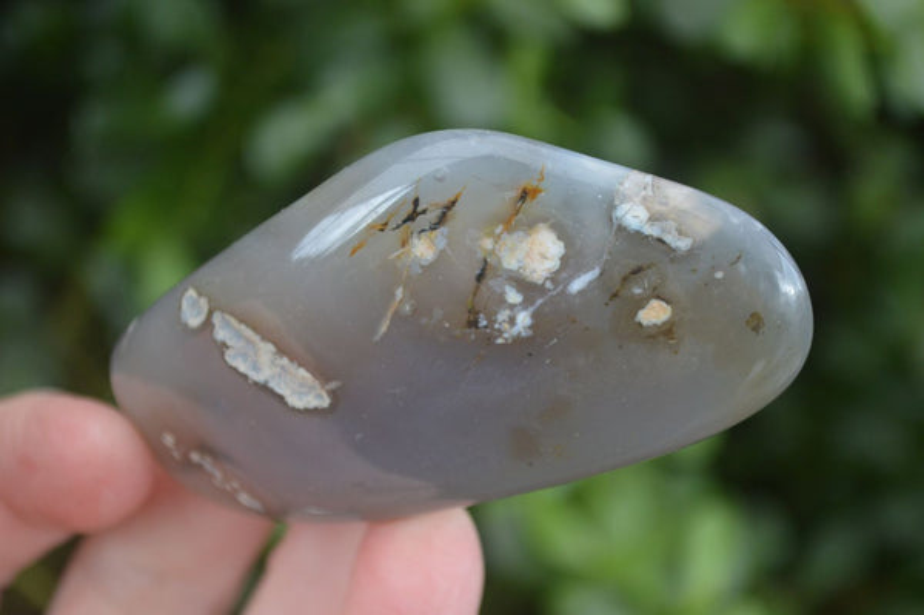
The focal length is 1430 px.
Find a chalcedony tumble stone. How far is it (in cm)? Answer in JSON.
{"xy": [464, 335], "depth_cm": 16.4}
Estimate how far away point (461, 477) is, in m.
0.170
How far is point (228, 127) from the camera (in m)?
0.221
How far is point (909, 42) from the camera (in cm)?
20.5
